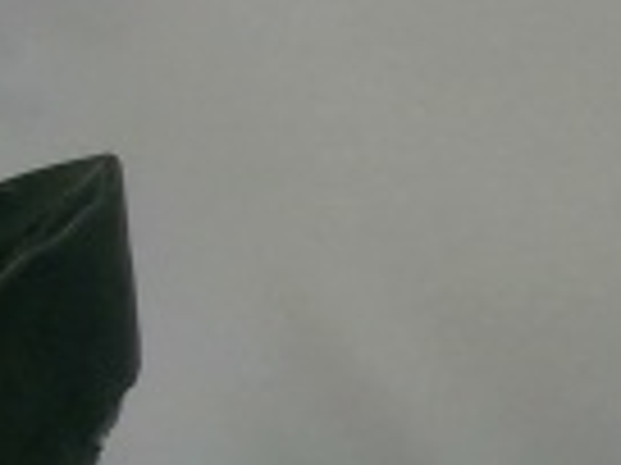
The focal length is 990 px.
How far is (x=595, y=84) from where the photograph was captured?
9.20 inches

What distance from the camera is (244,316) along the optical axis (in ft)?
0.677

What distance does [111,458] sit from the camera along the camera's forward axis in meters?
0.191

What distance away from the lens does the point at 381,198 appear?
222 millimetres

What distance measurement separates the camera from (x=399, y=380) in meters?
0.190

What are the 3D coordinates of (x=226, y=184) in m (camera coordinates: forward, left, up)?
(0.232, 0.018, 0.011)

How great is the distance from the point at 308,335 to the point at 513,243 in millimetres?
46

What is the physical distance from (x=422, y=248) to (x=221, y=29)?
0.097 meters

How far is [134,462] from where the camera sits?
0.190 m

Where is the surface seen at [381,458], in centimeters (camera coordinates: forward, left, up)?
(18.0, -1.3, -4.0)

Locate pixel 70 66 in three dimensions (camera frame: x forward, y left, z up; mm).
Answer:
(271, 60, 44)

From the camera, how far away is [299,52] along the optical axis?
260 mm

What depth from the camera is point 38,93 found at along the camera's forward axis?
0.871 ft

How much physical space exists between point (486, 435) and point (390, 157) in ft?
0.245

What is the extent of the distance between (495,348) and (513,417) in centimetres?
1.5

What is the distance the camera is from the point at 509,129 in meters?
0.228

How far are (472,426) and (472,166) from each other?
6.6 centimetres

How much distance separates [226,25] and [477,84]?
7.3cm
